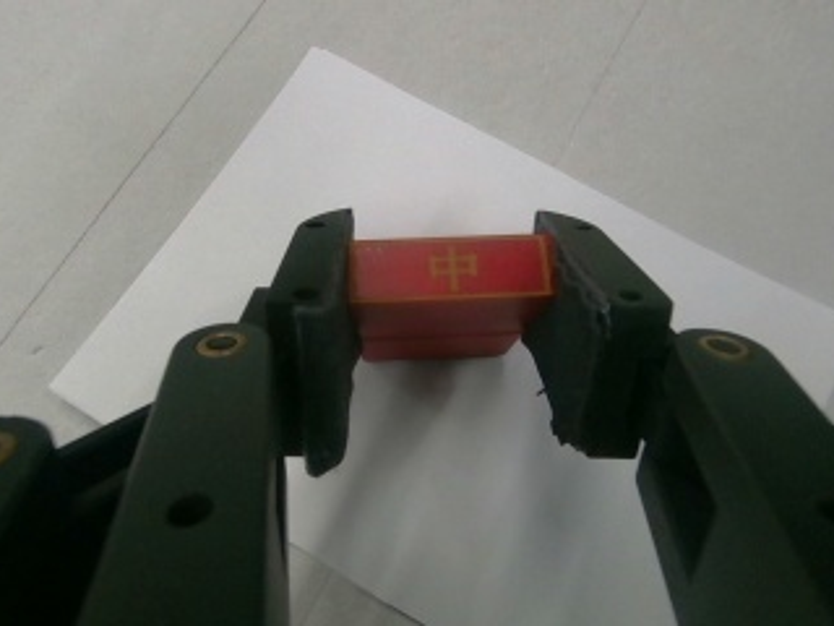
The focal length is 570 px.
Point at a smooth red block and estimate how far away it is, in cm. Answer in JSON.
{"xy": [446, 293], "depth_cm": 8.0}
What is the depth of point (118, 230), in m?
0.14
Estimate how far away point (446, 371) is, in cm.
12.7
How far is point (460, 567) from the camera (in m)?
0.12
